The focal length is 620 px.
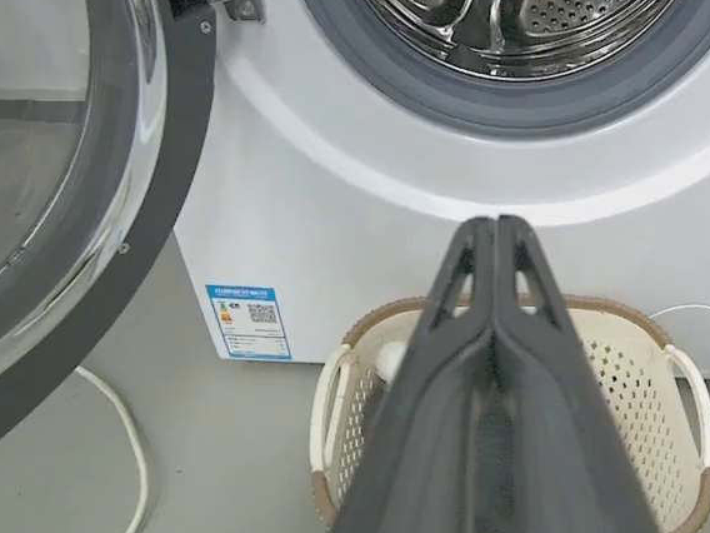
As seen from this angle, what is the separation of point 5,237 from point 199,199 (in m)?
0.196

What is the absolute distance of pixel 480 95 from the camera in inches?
19.04

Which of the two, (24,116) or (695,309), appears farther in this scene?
(695,309)

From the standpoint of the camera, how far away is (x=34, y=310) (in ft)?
1.070

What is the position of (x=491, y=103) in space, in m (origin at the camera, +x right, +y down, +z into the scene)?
(0.108, -0.132, 0.480)

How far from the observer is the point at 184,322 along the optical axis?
0.821m

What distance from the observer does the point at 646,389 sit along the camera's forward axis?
0.525m

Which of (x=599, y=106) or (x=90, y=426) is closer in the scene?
(x=599, y=106)

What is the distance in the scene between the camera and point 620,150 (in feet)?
1.523

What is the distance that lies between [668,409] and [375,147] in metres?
0.336

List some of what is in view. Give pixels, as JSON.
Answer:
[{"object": "door", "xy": [179, 129]}]

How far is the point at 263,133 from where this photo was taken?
512 mm

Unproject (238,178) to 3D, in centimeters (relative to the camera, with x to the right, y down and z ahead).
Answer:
(-9.6, -7.5, 54.7)

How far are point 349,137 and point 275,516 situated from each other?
13.91 inches

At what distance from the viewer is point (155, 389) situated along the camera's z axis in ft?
2.454

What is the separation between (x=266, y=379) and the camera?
73.3 centimetres

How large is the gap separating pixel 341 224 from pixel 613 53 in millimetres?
275

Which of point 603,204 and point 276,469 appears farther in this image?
point 276,469
